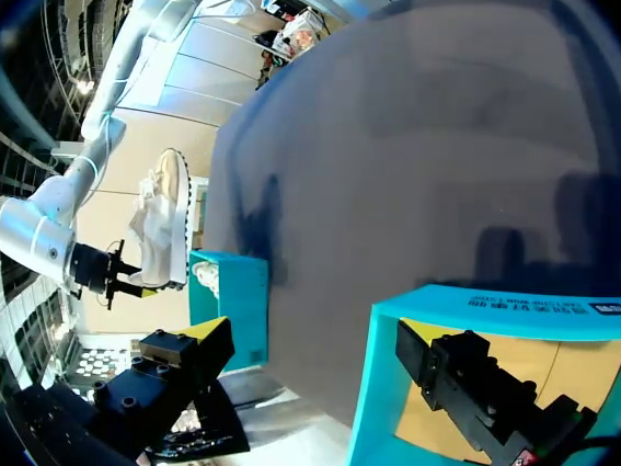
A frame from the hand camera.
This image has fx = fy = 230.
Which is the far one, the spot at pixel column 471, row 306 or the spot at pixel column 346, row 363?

The spot at pixel column 346, row 363.

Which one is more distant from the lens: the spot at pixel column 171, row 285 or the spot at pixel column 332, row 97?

The spot at pixel column 332, row 97.

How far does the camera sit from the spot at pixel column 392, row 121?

347 mm.

